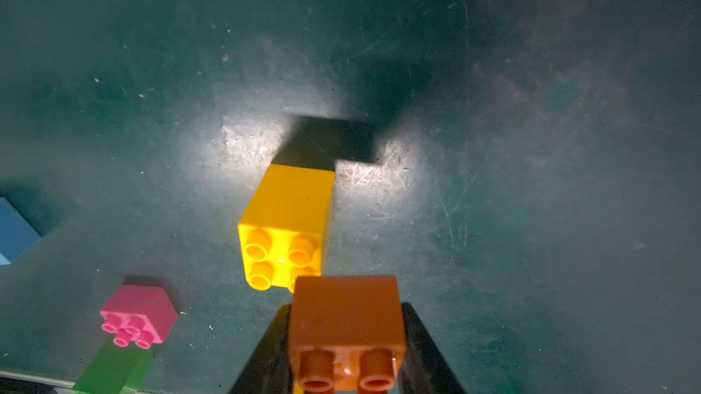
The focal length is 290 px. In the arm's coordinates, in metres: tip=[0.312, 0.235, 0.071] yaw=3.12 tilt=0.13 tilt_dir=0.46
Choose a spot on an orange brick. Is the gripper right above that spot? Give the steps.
Orange brick: at (347, 335)
Going straight down, the gripper lands at: (337, 323)
Offset right in the picture ≈ 0.004 m
Offset up in the picture ≈ 0.020 m (as if seen from straight overhead; perspective puts the point's pixel below the landing spot)
Picture right, in the arm's axes = (cos(yaw), sin(yaw)) = (cos(3.12), sin(3.12)) = (-1.000, 0.022)
Picture up, in the arm's axes = (-sin(yaw), cos(yaw)) = (-0.022, -1.000)
Move = offset right × picture right + offset up × picture up = 0.004 × (-1.000, 0.022) + 0.020 × (-0.022, -1.000) = (-0.004, -0.020) m
New position = tip + move = (0.312, 0.235) + (-0.004, -0.020) = (0.308, 0.215) m
Length of the move = √((-0.004)² + (-0.020)²) = 0.02040 m
Lined up (within 0.02 m)? 0.02040 ≥ 0.02, so no
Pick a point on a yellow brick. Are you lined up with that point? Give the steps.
Yellow brick: at (284, 225)
Going straight down, the gripper lands at: (337, 323)
Offset right in the picture ≈ -0.023 m
Offset up in the picture ≈ 0.017 m
Picture right, in the arm's axes = (cos(yaw), sin(yaw)) = (cos(3.12), sin(3.12)) = (-1.000, 0.022)
Picture up, in the arm's axes = (-sin(yaw), cos(yaw)) = (-0.022, -1.000)
Move = offset right × picture right + offset up × picture up = -0.023 × (-1.000, 0.022) + 0.017 × (-0.022, -1.000) = (0.023, -0.018) m
New position = tip + move = (0.312, 0.235) + (0.023, -0.018) = (0.335, 0.217) m
Length of the move = √(0.023² + (-0.018)²) = 0.029 m
Lined up (within 0.02 m)? 0.029 ≥ 0.02, so no
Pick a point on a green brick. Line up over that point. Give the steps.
Green brick: at (104, 390)
Going straight down, the gripper lands at: (337, 323)
Offset right in the picture ≈ -0.175 m
Offset up in the picture ≈ -0.152 m
Picture right, in the arm's axes = (cos(yaw), sin(yaw)) = (cos(3.12), sin(3.12)) = (-1.000, 0.022)
Picture up, in the arm's axes = (-sin(yaw), cos(yaw)) = (-0.022, -1.000)
Move = offset right × picture right + offset up × picture up = -0.175 × (-1.000, 0.022) + (-0.152) × (-0.022, -1.000) = (0.178, 0.148) m
New position = tip + move = (0.312, 0.235) + (0.178, 0.148) = (0.490, 0.383) m
Length of the move = √(0.178² + 0.148²) = 0.231 m
Lined up before the move (within 0.02 m)? 0.231 ≥ 0.02, so no
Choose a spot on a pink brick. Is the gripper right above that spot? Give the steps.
Pink brick: at (139, 313)
Going straight down, the gripper lands at: (337, 323)
Offset right in the picture ≈ -0.134 m
Offset up in the picture ≈ -0.082 m (as if seen from straight overhead; perspective puts the point's pixel above the landing spot)
Picture right, in the arm's axes = (cos(yaw), sin(yaw)) = (cos(3.12), sin(3.12)) = (-1.000, 0.022)
Picture up, in the arm's axes = (-sin(yaw), cos(yaw)) = (-0.022, -1.000)
Move = offset right × picture right + offset up × picture up = -0.134 × (-1.000, 0.022) + (-0.082) × (-0.022, -1.000) = (0.136, 0.079) m
New position = tip + move = (0.312, 0.235) + (0.136, 0.079) = (0.448, 0.314) m
Length of the move = √(0.136² + 0.079²) = 0.157 m
Lined up (within 0.02 m)? 0.157 ≥ 0.02, so no
